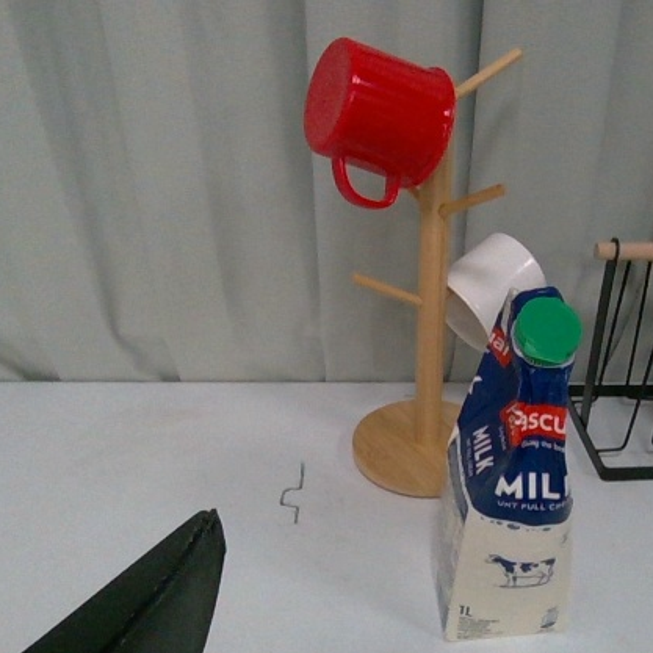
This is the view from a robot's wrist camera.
Q1. Someone behind the camera has a finger on the cap at [547, 324]. Should I tell them to slide it left or right to reach the cup? Return JSON.
A1. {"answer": "left"}

Q2. With the camera looking straight north, which compass direction, east or west, leads from the cup toward the cap at [547, 324]? Return JSON.
A2. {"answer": "east"}

Q3. After applying np.flipud to the image, which would appear lower, the cap at [547, 324] or the cup? Return JSON.
A3. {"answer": "the cup"}

